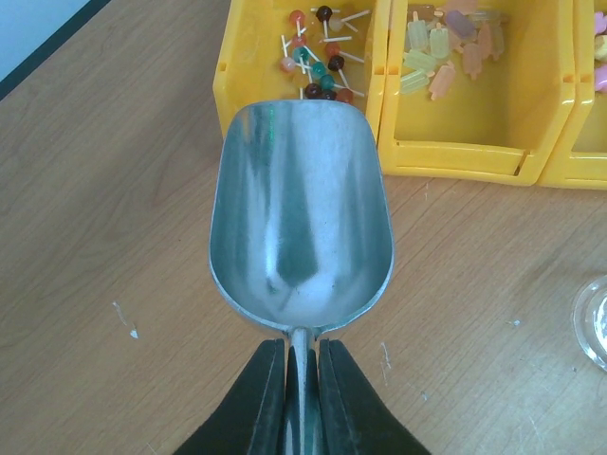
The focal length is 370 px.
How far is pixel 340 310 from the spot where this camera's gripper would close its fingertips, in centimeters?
3.5

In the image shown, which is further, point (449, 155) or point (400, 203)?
point (400, 203)

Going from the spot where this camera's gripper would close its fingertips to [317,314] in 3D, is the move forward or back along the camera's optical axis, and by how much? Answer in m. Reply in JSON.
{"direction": "forward", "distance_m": 0.033}

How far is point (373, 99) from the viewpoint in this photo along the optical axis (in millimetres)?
256

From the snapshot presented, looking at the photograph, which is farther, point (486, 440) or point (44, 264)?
point (44, 264)

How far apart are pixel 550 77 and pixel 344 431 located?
286 mm

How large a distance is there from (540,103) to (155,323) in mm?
346

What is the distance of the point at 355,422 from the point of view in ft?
0.18

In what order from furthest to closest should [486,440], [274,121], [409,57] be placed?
[409,57] > [486,440] > [274,121]

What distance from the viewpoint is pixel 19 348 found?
0.33 meters

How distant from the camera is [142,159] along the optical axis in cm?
35.0

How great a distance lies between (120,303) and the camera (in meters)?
0.33

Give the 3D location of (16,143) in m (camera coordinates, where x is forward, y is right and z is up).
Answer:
(0.370, -0.286, 0.087)

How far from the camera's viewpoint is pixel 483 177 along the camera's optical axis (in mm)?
284

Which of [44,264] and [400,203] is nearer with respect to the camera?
[400,203]

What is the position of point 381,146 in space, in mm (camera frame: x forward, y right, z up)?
(275, 61, 62)

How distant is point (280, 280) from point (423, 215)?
210 millimetres

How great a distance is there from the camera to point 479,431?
0.28 m

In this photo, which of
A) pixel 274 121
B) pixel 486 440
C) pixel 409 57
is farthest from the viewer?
pixel 409 57

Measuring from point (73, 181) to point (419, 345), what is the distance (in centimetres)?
34.8

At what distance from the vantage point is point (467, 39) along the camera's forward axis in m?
0.33

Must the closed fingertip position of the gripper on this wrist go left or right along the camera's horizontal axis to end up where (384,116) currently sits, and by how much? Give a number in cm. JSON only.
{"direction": "right", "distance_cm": 5.9}

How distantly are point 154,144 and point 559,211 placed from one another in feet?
1.18

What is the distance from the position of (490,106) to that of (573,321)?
18.7 cm

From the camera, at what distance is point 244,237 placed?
13.6 cm

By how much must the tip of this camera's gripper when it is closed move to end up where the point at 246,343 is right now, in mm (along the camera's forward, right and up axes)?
(212, -45, -60)

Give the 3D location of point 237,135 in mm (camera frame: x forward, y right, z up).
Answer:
(152, -26, 39)
